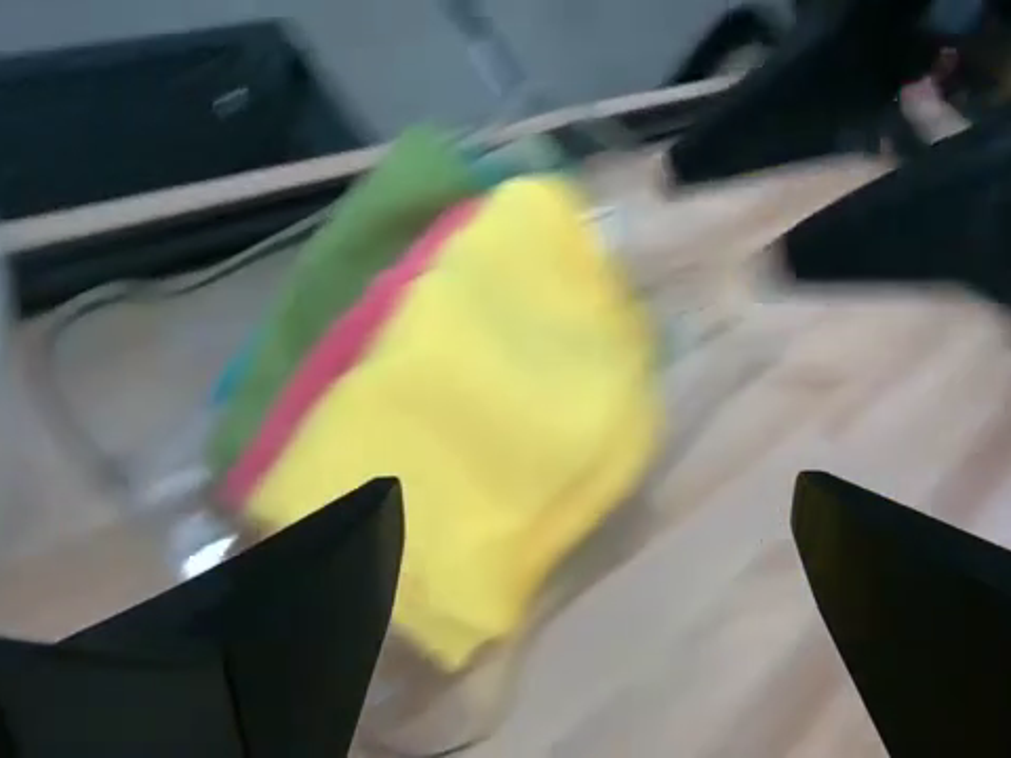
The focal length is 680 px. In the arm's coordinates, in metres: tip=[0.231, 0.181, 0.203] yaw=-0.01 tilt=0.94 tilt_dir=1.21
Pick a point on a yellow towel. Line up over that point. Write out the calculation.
Yellow towel: at (483, 401)
Going straight down, the gripper lands at: (341, 663)
Offset right in the image ≈ 0.018 m
Offset up in the image ≈ 0.072 m
Image right, in the arm's axes = (cos(yaw), sin(yaw)) = (cos(-0.01), sin(-0.01)) = (1.000, -0.010)
Image up, in the arm's axes = (-sin(yaw), cos(yaw)) = (0.010, 1.000)
Move = offset right × image right + offset up × image up = 0.018 × (1.000, -0.010) + 0.072 × (0.010, 1.000) = (0.019, 0.072) m
New position = tip + move = (0.231, 0.181) + (0.019, 0.072) = (0.250, 0.253) m
Distance to move = √(0.019² + 0.072²) = 0.074 m
Lined up to begin with (within 0.02 m)? 0.074 ≥ 0.02, so no
